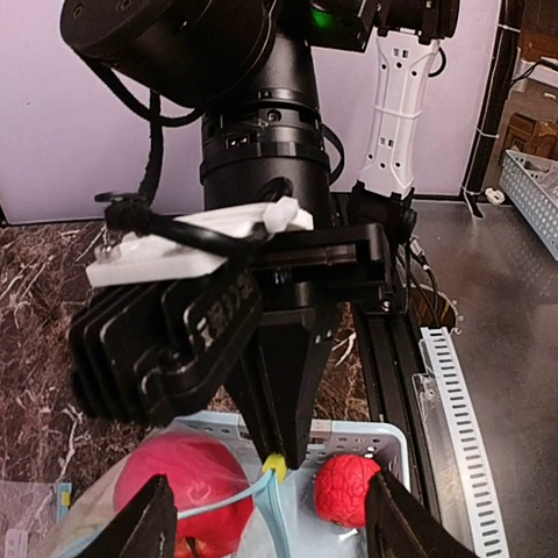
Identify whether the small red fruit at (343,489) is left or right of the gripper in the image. Right.
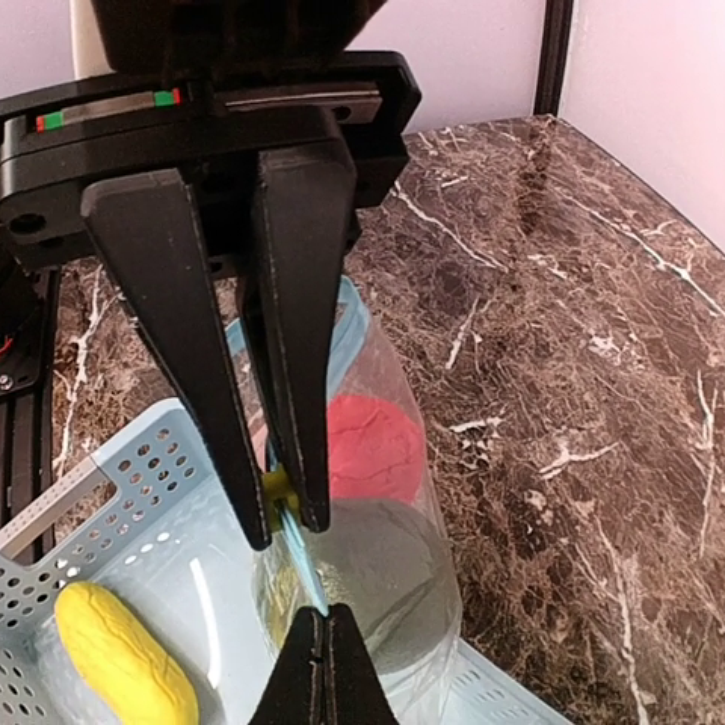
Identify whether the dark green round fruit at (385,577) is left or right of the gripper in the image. Right.
